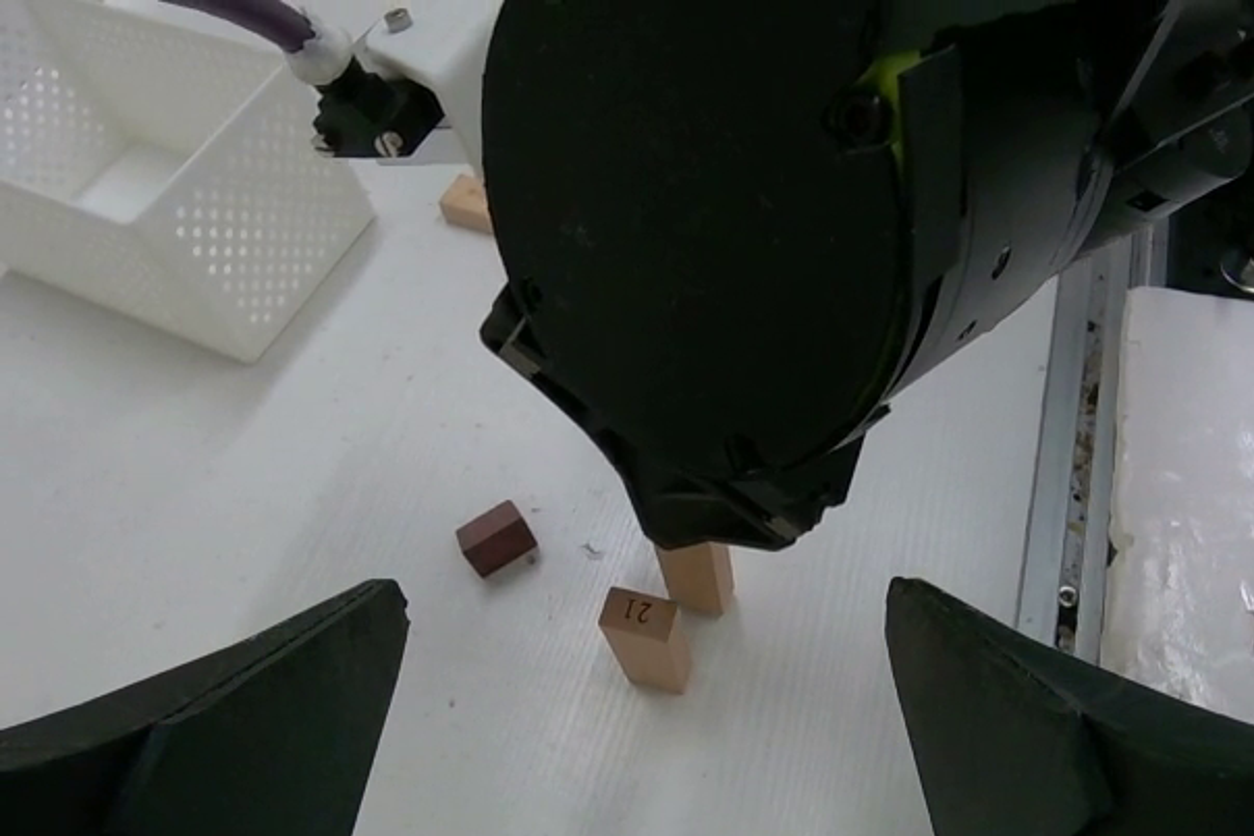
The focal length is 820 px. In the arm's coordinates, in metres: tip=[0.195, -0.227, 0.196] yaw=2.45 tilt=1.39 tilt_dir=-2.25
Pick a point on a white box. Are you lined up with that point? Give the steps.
White box: at (206, 229)
Where the gripper would land, going straight down: (708, 785)
Gap right in the image: about -0.219 m
Gap up in the image: about 0.238 m
Image right, in the arm's axes = (cos(yaw), sin(yaw)) = (cos(2.45), sin(2.45)) = (-0.770, 0.638)
Image up, in the arm's axes = (-sin(yaw), cos(yaw)) = (-0.638, -0.770)
Move = gap right * image right + gap up * image up = -0.219 * (-0.770, 0.638) + 0.238 * (-0.638, -0.770) = (0.017, -0.323) m
Target = tip + move = (0.195, -0.227) + (0.017, -0.323) = (0.212, -0.550) m
Length of the move = sqrt(0.017^2 + (-0.323)^2) = 0.323 m
Lined up (within 0.02 m)? 0.323 >= 0.02, so no
